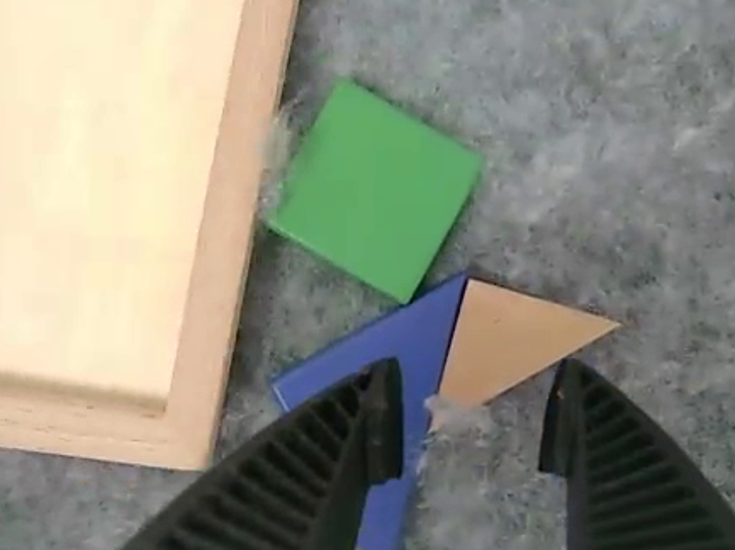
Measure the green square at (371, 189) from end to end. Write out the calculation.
True span ≈ 3.6 cm
Endpoints: (300, 149), (447, 232)
Span in the image = √((447 - 300)² + (232 - 149)²) = 169 px
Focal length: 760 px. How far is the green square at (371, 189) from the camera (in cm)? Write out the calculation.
Distance = focal length × true span / span in the image = 760 × 3.6 / 169 = 16.2 cm
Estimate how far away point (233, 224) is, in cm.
15.8
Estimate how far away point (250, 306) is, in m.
0.16
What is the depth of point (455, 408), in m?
0.17
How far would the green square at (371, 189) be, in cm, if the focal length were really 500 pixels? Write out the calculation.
Distance = focal length × true span / span in the image = 500 × 3.6 / 169 = 10.7 cm
